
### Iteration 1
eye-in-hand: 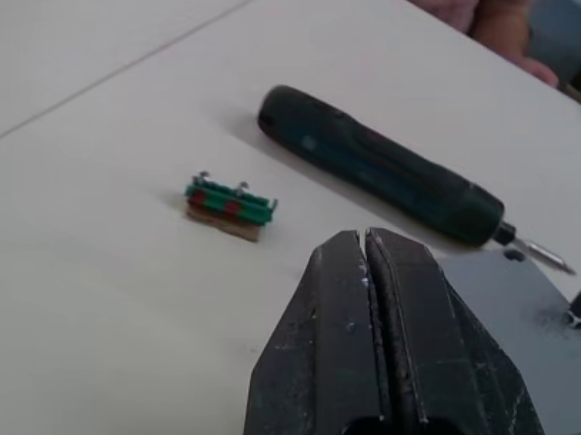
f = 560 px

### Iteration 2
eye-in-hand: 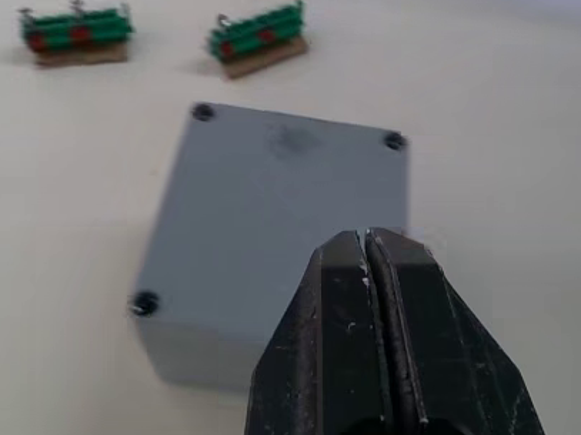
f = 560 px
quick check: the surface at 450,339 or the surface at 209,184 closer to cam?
The surface at 450,339.
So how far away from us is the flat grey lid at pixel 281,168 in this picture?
Around 0.17m.
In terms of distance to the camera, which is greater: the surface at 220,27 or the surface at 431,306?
The surface at 220,27.
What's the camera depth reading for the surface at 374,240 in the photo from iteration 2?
Around 0.08m.
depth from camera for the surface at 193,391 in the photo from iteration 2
Around 0.18m.
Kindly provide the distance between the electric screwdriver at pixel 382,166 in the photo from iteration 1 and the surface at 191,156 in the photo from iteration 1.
Around 0.12m.
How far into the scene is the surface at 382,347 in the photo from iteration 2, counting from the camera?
Around 0.07m.
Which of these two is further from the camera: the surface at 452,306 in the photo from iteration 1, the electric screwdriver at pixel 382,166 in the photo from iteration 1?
The electric screwdriver at pixel 382,166 in the photo from iteration 1.
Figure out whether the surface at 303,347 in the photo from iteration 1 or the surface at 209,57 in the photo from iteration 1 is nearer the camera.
The surface at 303,347 in the photo from iteration 1.
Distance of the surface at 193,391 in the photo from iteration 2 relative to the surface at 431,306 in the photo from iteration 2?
Around 0.13m.
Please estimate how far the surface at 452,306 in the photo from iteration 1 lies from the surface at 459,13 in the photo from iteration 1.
Around 0.93m.
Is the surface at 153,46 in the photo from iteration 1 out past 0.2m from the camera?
Yes.
